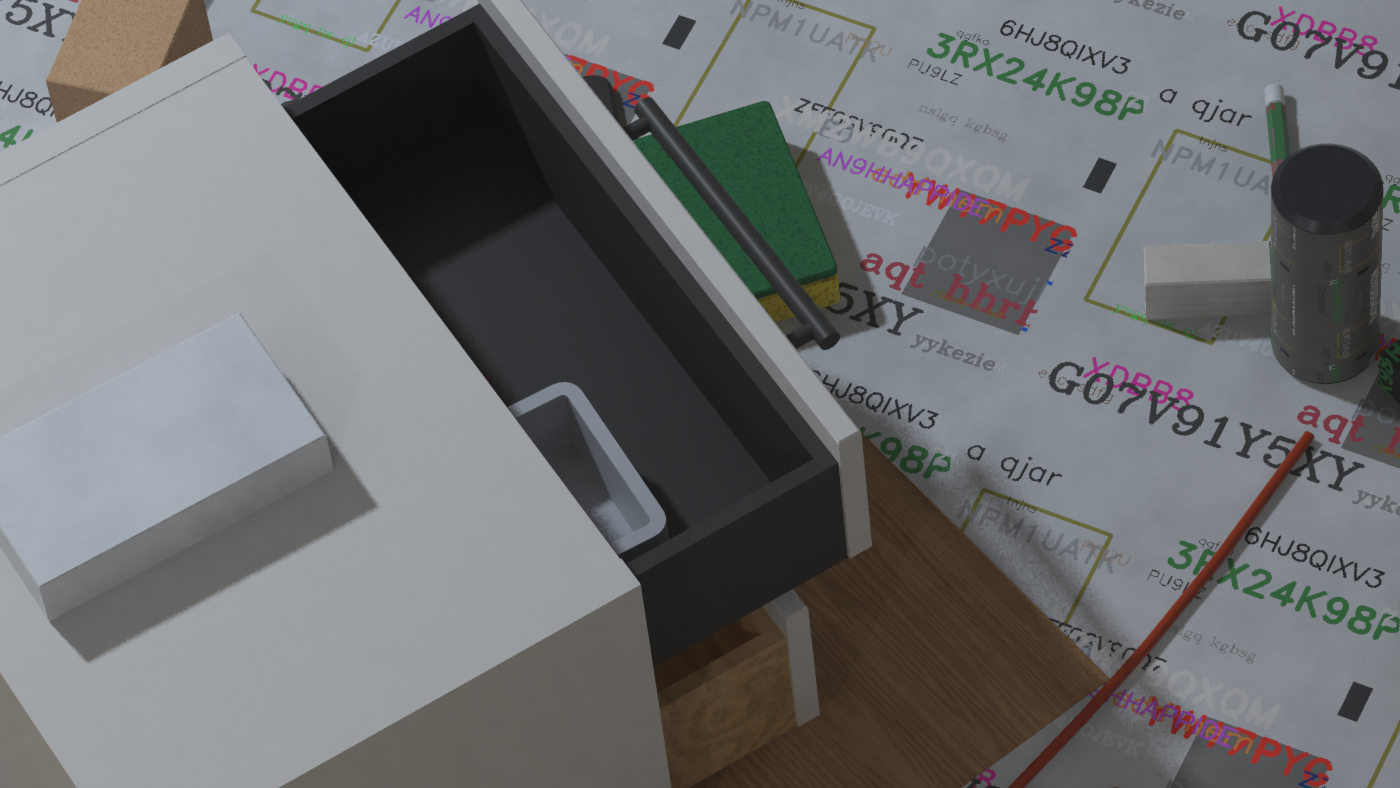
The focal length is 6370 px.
distance between the spot at pixel (476, 761) and the can at pixel (1326, 263) - 0.50 m
the spot at pixel (451, 183) ↔ the spot at pixel (1282, 472) distance - 0.42 m
distance the spot at pixel (727, 259) to the spot at pixel (329, 147) - 0.23 m
the spot at pixel (990, 625) ↔ the spot at pixel (1330, 627) distance - 0.16 m
camera range to the can at pixel (1326, 263) - 3.02 m
the spot at pixel (451, 183) depth estimate - 3.05 m
